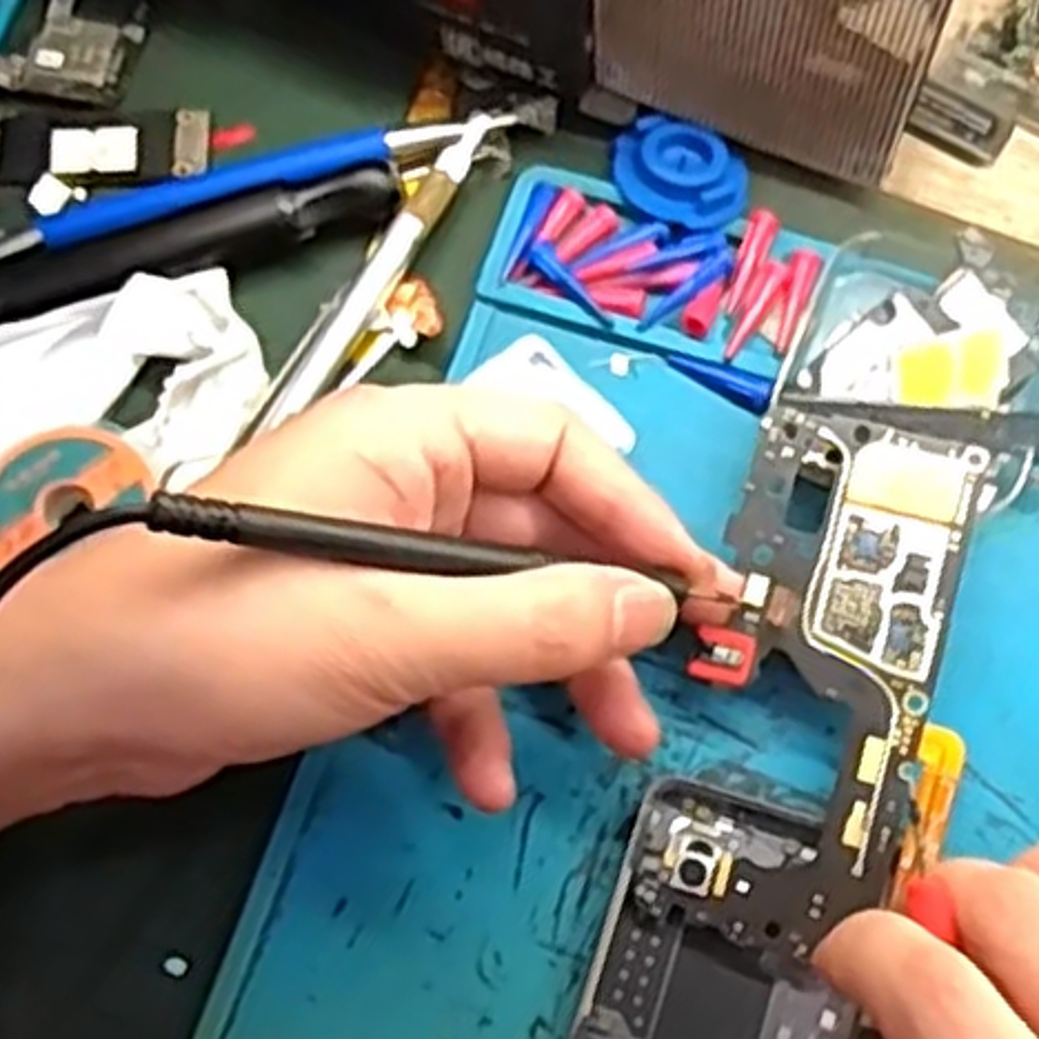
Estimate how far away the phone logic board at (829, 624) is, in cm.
31.2
